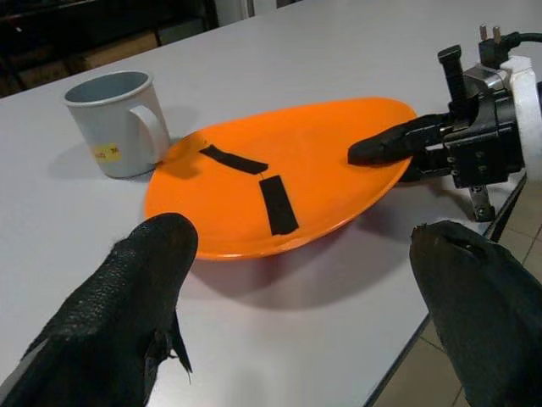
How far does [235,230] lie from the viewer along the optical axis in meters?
0.242

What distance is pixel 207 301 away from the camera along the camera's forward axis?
21.1cm

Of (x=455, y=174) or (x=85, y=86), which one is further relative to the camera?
(x=85, y=86)

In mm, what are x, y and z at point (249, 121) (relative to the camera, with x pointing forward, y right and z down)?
(353, -24, -83)

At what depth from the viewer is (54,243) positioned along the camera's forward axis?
267 mm

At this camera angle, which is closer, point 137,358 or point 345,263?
point 137,358

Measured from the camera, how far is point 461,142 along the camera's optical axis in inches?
7.70

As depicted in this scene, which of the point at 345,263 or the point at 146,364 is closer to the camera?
the point at 146,364

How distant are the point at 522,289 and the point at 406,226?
17.1 centimetres

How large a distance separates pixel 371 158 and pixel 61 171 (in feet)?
0.998

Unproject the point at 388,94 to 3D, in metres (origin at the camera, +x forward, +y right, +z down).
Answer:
(0.380, 0.127, -0.120)

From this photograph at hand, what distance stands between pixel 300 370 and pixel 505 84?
0.689 ft

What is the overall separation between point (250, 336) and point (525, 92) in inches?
7.60

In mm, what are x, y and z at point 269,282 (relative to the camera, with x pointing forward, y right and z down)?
(215, -2, 49)

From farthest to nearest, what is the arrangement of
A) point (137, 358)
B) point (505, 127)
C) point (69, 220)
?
1. point (69, 220)
2. point (505, 127)
3. point (137, 358)

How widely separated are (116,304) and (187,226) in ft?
0.111

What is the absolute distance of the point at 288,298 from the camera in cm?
20.5

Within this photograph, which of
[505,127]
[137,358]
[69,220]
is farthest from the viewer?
[69,220]

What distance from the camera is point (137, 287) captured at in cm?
6.6

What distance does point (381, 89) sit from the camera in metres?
0.393

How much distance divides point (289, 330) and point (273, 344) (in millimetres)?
11

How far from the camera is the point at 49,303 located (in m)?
0.222

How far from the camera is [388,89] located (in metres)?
0.391
